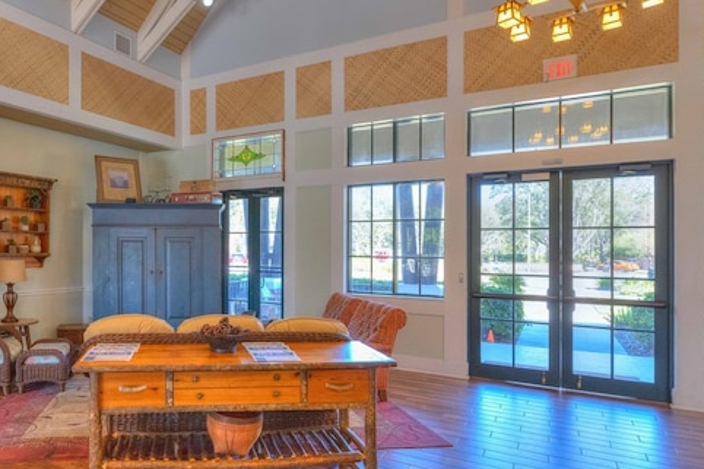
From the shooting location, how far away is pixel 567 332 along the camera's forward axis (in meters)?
4.98

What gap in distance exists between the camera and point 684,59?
4673 mm

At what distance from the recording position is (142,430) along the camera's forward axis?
2715mm

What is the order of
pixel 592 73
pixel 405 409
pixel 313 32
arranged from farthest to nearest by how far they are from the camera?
1. pixel 313 32
2. pixel 592 73
3. pixel 405 409

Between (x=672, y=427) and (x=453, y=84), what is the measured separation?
12.9 feet

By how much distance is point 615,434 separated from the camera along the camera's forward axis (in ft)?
12.2

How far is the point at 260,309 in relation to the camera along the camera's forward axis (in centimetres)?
664

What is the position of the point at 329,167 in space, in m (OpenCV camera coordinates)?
(-0.31, -0.87, 6.12)

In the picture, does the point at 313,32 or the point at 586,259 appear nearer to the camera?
the point at 586,259

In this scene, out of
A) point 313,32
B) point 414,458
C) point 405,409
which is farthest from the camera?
point 313,32

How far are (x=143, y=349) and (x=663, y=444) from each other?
3.76 meters

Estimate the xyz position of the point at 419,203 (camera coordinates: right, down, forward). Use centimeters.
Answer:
(81, -36, 573)

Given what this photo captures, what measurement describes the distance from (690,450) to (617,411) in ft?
2.78

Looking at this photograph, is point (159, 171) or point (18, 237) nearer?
point (18, 237)

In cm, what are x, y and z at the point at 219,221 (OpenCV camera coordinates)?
(-183, -17, 624)

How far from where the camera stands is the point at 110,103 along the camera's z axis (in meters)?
6.02

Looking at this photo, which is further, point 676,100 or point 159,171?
point 159,171

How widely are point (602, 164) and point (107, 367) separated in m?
4.78

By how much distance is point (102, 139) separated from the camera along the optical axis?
6.47 m

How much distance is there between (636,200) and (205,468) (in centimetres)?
464

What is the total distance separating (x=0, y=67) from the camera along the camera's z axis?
4799 mm

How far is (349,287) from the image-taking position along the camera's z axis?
6.05 metres

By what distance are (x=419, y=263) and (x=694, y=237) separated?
2617 mm
